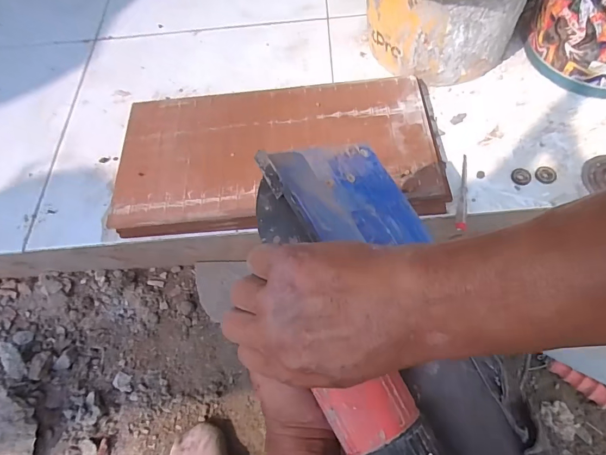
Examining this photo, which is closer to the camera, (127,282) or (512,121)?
(512,121)

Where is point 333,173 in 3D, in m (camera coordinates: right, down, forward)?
(0.028, -0.047, 0.343)

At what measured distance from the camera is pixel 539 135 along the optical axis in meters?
0.630

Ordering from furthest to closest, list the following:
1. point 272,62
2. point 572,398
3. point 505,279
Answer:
point 272,62 → point 572,398 → point 505,279

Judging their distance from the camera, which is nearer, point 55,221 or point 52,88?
point 55,221

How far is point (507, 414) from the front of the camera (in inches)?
12.05

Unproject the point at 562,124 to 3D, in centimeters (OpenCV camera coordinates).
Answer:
(44.5, -17.6, 63.6)

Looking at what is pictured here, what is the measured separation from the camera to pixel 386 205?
0.355 m

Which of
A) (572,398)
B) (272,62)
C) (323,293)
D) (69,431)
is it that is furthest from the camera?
(272,62)

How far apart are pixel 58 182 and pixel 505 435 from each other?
74.1 centimetres

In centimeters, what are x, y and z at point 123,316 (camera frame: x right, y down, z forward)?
(-31.1, 15.5, 71.6)

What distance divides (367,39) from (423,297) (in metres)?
0.746

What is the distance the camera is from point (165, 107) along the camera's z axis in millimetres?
712

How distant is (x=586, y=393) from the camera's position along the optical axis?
54.7 cm

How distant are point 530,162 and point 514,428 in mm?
447

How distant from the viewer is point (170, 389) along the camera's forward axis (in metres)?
0.654

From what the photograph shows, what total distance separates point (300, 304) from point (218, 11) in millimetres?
909

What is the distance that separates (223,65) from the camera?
0.819 m

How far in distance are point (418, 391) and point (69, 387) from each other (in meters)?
0.594

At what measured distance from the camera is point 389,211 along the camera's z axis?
0.351 meters

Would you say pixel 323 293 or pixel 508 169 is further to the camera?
pixel 508 169

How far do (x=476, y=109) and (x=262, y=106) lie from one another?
37.8 cm

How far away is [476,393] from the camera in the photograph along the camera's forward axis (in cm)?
31.3
